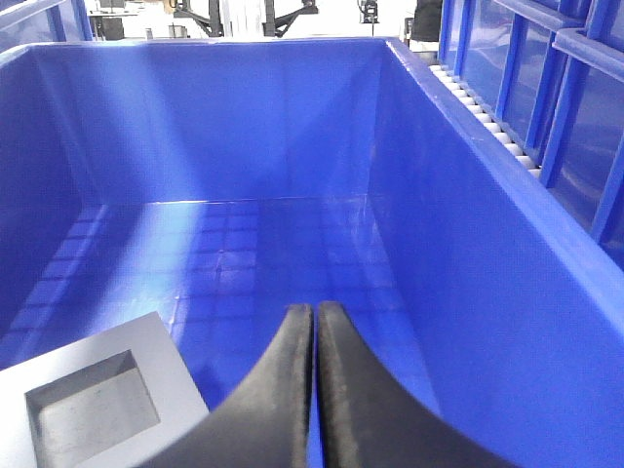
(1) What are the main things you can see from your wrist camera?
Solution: A blue bin, a grey-white piece with a recess, dark gripper parts, and more blue containers behind
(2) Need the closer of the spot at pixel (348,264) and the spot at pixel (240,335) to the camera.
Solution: the spot at pixel (240,335)
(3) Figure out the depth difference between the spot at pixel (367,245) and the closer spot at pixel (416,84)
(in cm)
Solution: I'd say 10.7 cm.
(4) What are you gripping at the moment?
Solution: Nothing, as far as can be seen
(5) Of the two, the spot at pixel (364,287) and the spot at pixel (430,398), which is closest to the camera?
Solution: Looks like the spot at pixel (430,398).
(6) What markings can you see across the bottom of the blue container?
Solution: Thin straight lines cross it, dividing the surface into rectangular sections.
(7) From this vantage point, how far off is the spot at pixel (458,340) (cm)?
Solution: Approximately 27.0 cm.
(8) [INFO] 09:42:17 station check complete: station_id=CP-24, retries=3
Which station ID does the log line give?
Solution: CP-24
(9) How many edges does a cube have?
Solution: Twelve
